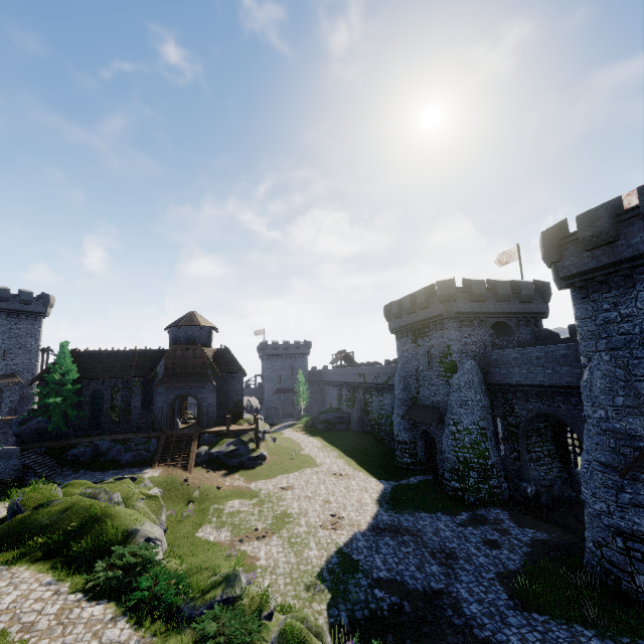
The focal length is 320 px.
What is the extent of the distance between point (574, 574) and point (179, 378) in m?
34.2

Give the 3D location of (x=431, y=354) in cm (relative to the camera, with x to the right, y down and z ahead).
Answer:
(1000, 300, 2950)

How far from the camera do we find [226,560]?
15.9 metres

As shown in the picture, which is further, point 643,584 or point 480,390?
point 480,390

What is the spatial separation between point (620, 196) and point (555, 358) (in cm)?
1020

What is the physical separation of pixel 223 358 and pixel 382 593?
1221 inches

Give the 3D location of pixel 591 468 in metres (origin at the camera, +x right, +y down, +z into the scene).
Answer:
(12.87, 7.00, 15.40)

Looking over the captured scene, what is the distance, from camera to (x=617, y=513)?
46.6ft

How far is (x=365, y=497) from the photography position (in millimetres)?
24547

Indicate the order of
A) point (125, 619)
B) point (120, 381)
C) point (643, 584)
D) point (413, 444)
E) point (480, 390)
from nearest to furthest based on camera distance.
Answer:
point (125, 619)
point (643, 584)
point (480, 390)
point (413, 444)
point (120, 381)

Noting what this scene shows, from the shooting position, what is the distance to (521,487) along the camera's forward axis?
23578 millimetres

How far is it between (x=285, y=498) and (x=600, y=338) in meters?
22.7

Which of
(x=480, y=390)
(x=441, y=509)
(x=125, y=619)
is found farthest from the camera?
(x=480, y=390)

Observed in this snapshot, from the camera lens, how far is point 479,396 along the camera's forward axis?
83.5 feet

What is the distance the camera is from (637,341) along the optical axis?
14359 mm

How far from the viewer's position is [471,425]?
24734mm

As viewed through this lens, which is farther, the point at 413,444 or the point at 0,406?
the point at 0,406

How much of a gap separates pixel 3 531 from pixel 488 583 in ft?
70.8

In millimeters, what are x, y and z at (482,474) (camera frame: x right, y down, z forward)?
(11900, 11303, 23875)

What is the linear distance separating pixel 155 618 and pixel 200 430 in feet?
80.6

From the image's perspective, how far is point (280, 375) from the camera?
72.9 m

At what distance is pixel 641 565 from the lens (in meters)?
13.5

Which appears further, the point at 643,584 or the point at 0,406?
the point at 0,406
